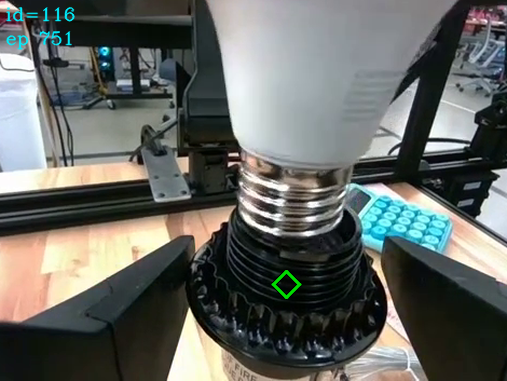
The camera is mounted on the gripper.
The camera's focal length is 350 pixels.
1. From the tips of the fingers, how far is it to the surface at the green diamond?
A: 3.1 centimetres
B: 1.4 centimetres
A
